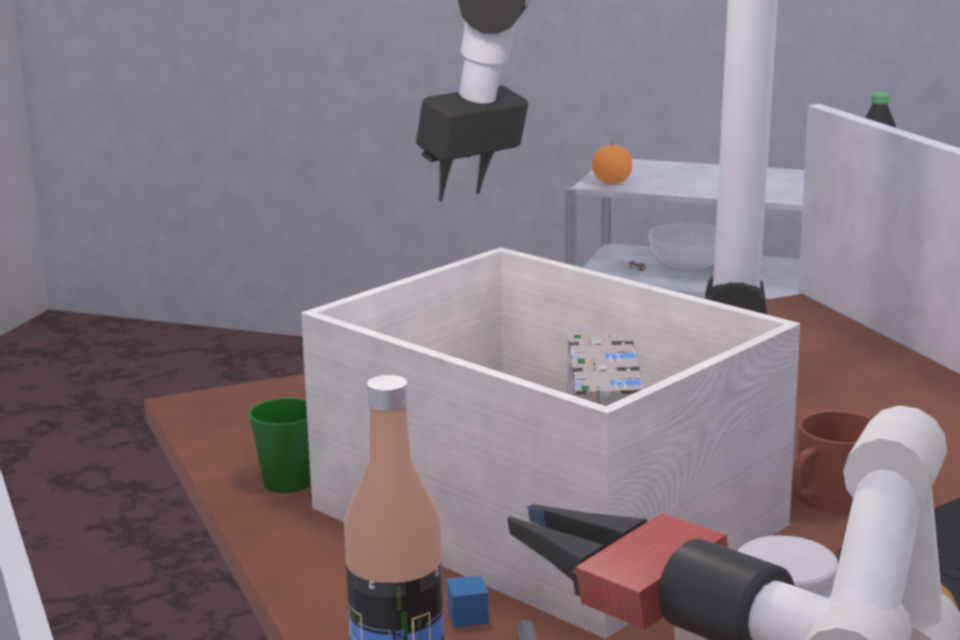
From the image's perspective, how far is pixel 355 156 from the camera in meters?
4.281

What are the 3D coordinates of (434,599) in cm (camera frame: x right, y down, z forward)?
(-3.6, 22.0, 124.3)

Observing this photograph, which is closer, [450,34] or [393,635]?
[393,635]

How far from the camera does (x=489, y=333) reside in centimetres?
181.6

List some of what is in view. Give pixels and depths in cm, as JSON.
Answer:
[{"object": "mug", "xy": [825, 459], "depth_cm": 163.3}, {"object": "block", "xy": [467, 601], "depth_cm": 143.7}]

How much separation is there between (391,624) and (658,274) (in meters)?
1.655

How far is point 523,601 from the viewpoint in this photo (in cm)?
148.6

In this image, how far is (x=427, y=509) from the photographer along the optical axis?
1.224 m

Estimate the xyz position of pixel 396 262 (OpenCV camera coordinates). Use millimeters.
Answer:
(-230, -158, 4343)

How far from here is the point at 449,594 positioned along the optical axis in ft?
4.763

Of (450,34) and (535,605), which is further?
(450,34)

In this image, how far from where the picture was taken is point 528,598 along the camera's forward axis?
1.480 metres

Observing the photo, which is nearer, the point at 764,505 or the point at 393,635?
the point at 393,635

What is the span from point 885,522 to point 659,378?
0.651 meters

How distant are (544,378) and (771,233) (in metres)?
2.279

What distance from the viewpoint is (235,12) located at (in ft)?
13.979

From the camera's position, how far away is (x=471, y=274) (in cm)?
177.1

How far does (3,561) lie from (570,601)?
51.9 centimetres
